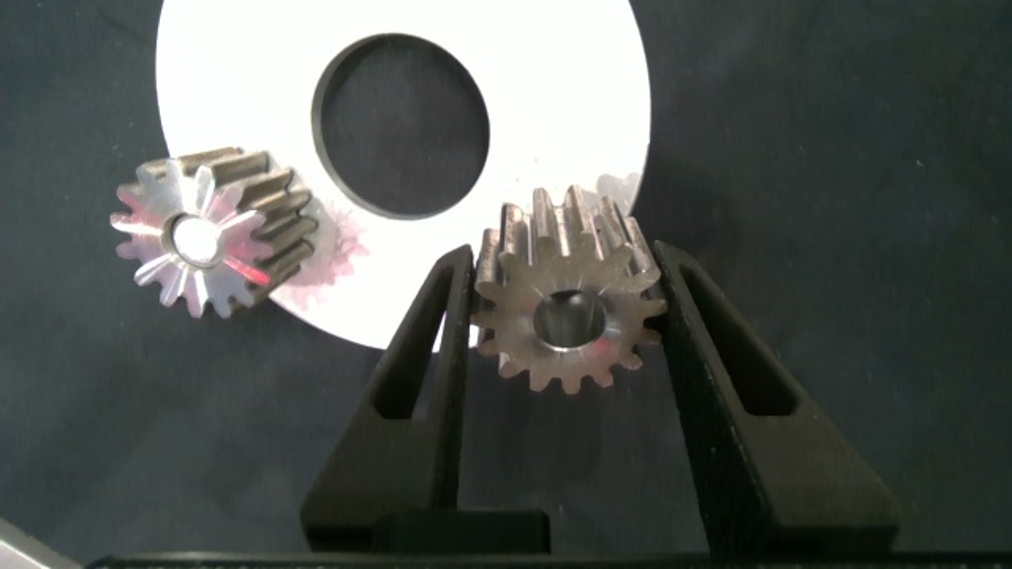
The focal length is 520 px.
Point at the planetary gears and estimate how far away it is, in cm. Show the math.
Location: (566, 310)
Edge pixels: (563, 387), (578, 189)
Span in the image = √((578 − 563)² + (387 − 189)²) = 199 px
Real span ≈ 4.6 cm
Distance = focal length × real span / span in the image = 520 × 4.6 / 199 = 12.0 cm
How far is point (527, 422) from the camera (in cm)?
18.4
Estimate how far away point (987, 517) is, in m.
0.186
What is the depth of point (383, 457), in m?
0.070
